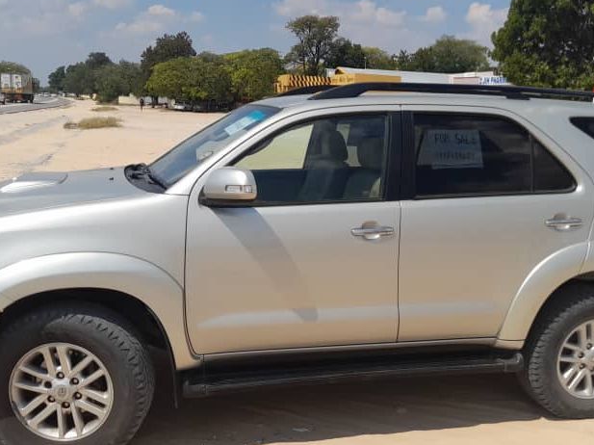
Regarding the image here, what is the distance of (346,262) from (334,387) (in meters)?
1.31

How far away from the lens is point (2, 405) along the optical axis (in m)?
3.30

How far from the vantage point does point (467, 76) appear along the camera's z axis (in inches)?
2133

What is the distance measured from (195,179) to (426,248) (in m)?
1.29

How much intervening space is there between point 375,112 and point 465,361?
152 centimetres

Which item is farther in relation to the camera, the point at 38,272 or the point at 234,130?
the point at 234,130

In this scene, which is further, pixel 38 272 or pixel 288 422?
pixel 288 422

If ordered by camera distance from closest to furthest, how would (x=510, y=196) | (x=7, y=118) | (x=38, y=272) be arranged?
(x=38, y=272)
(x=510, y=196)
(x=7, y=118)

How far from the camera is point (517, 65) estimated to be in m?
38.5

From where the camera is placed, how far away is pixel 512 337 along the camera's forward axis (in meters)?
3.81

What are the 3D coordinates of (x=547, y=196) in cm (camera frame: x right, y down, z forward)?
(145, -15, 382)

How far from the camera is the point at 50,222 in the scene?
3.25 metres

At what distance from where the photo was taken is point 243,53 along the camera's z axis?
80150mm

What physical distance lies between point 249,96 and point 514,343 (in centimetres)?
6819

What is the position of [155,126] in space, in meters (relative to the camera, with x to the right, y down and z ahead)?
(-8.43, -5.71, 39.86)

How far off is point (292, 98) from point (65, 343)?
194cm

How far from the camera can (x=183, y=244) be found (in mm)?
3352

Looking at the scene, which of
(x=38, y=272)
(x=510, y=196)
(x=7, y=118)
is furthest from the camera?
(x=7, y=118)

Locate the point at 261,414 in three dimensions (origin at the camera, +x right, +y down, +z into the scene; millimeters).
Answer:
(-217, 1171, 4057)

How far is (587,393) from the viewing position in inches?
156

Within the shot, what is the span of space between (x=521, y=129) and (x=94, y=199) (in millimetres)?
2439

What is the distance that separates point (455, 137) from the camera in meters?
3.82

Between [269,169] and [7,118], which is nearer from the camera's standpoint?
[269,169]
